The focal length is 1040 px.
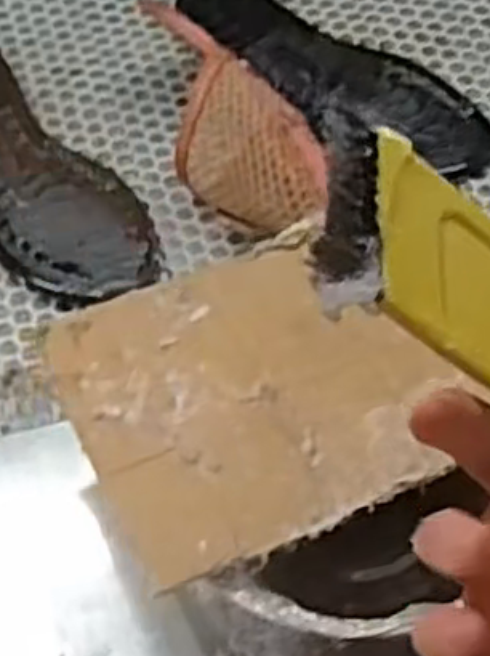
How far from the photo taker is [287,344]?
49.9 centimetres

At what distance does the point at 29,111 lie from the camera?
0.722 meters

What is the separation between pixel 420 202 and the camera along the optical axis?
0.969 feet

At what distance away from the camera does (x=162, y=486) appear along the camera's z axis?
450mm

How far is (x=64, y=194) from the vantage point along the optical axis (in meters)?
0.688

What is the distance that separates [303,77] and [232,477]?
1.217 feet

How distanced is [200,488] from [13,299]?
0.254 metres

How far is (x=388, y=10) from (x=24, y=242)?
324 millimetres

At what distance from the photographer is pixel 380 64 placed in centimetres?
74.5

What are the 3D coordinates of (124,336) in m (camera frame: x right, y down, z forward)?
(-0.058, 0.005, 0.501)

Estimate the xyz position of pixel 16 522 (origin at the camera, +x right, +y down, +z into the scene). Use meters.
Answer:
(-0.119, 0.101, 0.536)

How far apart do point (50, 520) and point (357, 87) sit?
368mm

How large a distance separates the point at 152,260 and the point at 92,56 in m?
0.194

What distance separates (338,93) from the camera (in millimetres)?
733

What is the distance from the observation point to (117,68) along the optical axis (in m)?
0.767

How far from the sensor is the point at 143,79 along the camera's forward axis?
2.495ft

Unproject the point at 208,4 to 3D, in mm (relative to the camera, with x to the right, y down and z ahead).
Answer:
(-26, -228, 794)
